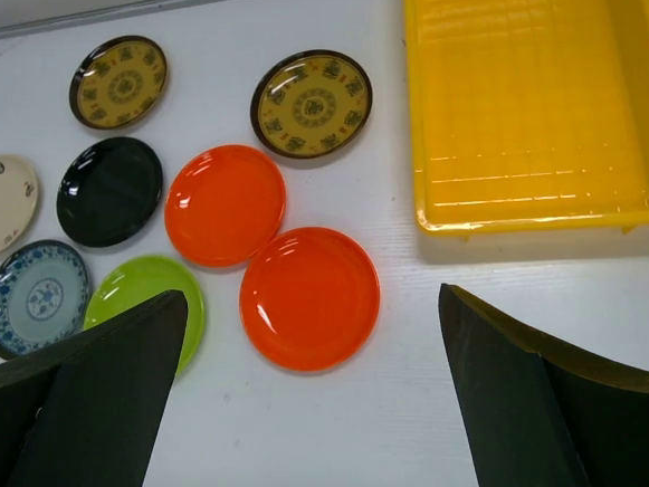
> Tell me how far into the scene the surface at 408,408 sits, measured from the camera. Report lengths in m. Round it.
roughly 0.43 meters
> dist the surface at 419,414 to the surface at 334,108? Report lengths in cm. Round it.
roughly 36 centimeters
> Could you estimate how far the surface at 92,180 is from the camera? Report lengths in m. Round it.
roughly 0.58 meters
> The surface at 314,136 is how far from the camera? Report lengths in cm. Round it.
roughly 53 centimeters
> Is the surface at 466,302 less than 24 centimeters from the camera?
yes
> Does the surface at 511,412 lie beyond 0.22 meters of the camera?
no
